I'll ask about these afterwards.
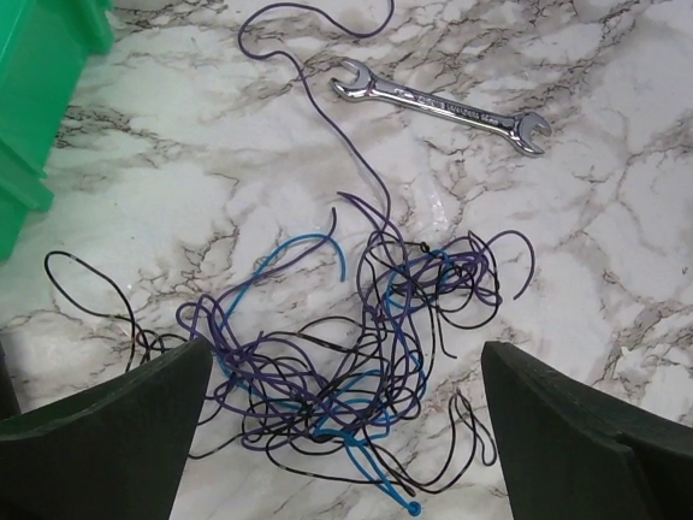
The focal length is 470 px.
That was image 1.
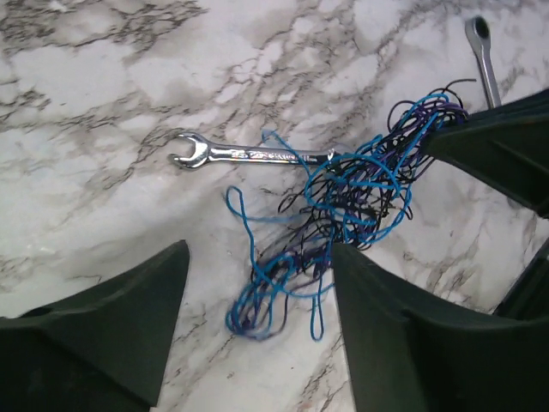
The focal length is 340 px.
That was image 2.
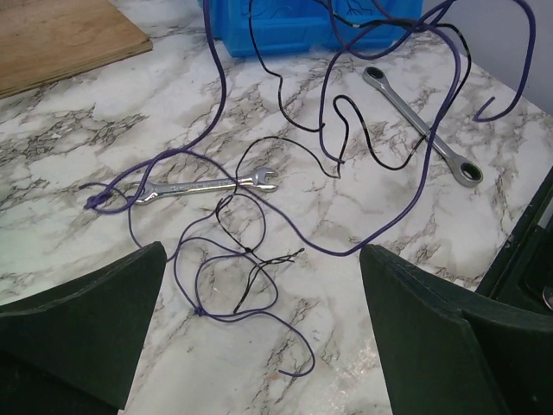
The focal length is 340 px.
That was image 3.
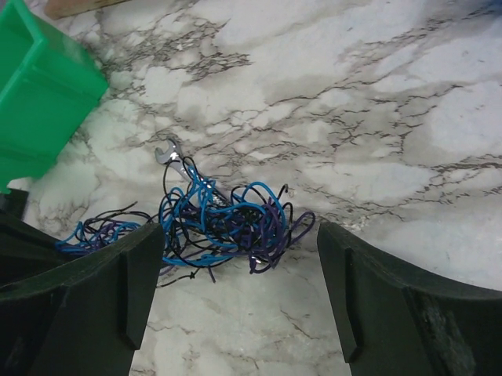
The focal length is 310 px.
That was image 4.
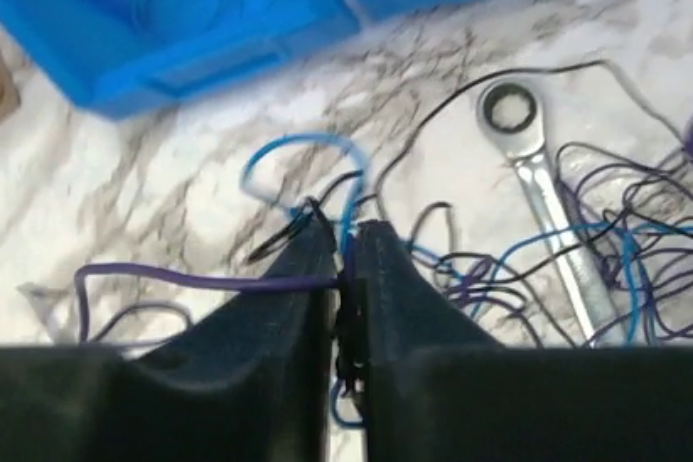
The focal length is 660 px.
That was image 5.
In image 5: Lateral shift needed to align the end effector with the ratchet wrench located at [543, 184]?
8.6 centimetres right
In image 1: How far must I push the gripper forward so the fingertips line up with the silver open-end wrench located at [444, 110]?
roughly 19.9 centimetres
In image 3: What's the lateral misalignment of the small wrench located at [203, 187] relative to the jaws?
6.9 centimetres left
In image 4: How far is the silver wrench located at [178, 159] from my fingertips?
roughly 13.8 centimetres
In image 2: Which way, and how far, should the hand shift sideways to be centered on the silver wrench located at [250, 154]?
1.3 centimetres left
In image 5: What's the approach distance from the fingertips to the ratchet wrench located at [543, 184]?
roughly 10.8 centimetres
